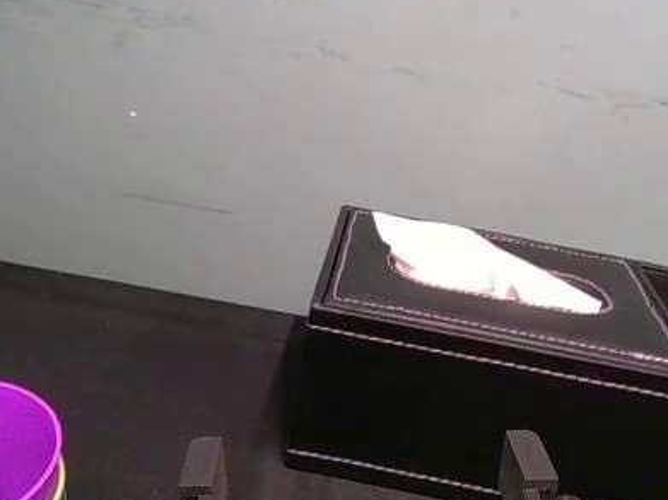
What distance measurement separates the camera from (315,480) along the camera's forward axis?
1.067 ft

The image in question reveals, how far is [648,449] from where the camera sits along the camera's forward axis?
0.297 meters

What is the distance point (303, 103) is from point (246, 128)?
0.063 m

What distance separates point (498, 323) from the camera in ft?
0.984

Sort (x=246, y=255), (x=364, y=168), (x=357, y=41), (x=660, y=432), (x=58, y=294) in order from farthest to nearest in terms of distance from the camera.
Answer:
(x=246, y=255), (x=364, y=168), (x=357, y=41), (x=58, y=294), (x=660, y=432)

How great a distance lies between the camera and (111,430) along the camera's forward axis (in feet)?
1.096

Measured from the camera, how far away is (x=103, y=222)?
0.738 metres

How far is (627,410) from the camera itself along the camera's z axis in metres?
0.289

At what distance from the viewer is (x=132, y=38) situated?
2.149 feet

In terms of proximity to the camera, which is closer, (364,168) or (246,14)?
(246,14)

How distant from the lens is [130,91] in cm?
67.6

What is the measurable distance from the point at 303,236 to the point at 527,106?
0.255m

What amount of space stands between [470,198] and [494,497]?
1.314 feet

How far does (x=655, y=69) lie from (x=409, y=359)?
0.458 m

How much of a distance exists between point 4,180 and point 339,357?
0.580 metres

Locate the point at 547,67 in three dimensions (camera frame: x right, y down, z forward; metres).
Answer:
(0.193, -0.165, 0.622)

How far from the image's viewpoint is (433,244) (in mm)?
339

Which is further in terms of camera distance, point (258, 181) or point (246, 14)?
point (258, 181)

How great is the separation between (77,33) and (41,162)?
146 millimetres

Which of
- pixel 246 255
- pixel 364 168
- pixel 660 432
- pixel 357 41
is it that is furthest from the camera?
pixel 246 255

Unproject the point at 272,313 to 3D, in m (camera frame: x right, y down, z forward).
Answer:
(-0.042, 0.044, 0.459)

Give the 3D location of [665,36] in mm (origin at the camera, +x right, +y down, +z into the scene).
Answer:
(289, -186, 601)
